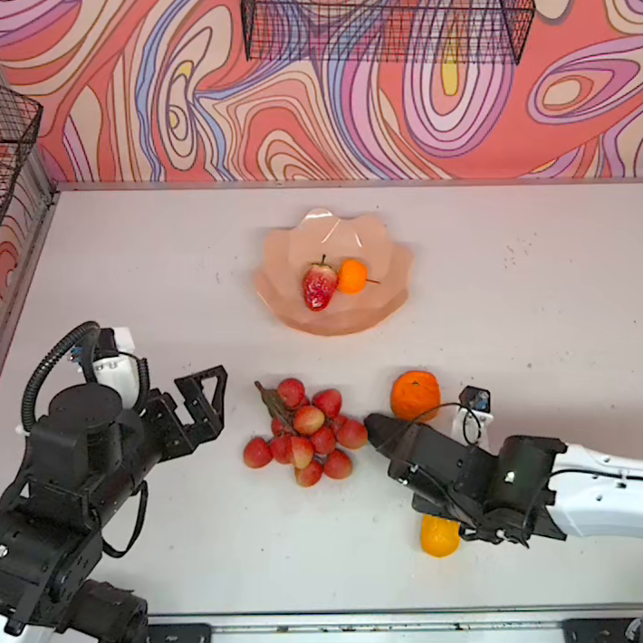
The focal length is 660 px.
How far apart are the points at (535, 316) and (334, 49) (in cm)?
54.1
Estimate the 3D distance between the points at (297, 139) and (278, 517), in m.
0.646
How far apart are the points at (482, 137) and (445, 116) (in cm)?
8.5
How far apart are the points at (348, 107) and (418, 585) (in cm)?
75.0
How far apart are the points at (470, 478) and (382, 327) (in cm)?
41.0
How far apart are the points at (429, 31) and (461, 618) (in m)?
0.824
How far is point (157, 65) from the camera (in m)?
1.093
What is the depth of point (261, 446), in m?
0.884
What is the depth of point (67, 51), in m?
1.062
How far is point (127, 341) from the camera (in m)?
0.659
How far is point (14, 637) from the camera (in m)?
0.461
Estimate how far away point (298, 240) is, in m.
1.115
